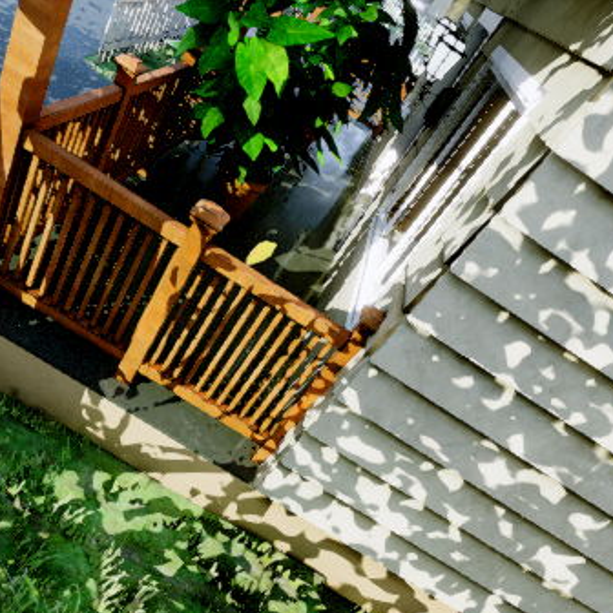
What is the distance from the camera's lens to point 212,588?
2.76 meters

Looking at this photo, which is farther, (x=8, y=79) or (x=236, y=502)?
(x=236, y=502)

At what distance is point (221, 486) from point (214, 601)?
0.56 metres

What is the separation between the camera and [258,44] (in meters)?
3.66

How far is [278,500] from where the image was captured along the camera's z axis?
2.92m

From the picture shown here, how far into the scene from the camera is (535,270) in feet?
7.14

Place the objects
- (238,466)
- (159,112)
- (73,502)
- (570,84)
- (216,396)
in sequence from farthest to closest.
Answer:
(159,112) > (216,396) > (238,466) > (73,502) > (570,84)

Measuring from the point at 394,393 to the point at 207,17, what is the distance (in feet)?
8.50

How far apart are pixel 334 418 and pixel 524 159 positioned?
4.20ft

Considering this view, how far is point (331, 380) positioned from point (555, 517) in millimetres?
1179

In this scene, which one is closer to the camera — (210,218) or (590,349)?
(590,349)

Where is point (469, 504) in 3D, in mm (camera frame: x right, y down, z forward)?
(751, 935, 2716)

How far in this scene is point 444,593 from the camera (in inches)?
119

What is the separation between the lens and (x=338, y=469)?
2.76 metres

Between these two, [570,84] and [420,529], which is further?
[420,529]

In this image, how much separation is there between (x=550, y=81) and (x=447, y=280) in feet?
2.98

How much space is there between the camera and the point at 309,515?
9.61 feet

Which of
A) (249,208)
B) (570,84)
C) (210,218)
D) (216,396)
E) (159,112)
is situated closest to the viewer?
(570,84)

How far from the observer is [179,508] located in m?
3.01

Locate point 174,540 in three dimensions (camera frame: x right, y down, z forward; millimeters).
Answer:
(-685, 1210, 2844)

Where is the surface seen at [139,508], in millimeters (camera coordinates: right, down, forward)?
(-874, 1055, 2882)

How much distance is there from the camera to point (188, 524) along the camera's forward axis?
297 centimetres

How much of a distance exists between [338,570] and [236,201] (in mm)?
2944
